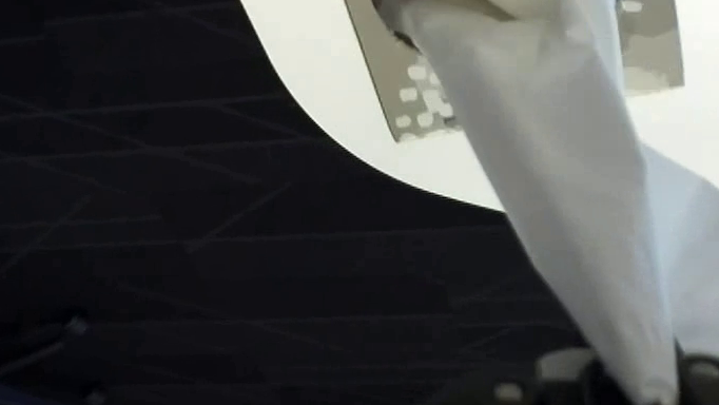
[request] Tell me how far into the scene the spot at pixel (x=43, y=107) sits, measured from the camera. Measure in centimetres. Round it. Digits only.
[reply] 167
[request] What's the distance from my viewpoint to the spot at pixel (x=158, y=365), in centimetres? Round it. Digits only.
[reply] 231
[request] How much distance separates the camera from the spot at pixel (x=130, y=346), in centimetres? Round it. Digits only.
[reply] 227
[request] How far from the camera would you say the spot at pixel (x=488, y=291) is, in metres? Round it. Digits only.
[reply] 1.83
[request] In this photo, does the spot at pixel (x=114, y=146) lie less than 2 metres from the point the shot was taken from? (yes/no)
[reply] yes
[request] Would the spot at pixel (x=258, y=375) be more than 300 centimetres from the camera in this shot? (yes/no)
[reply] no
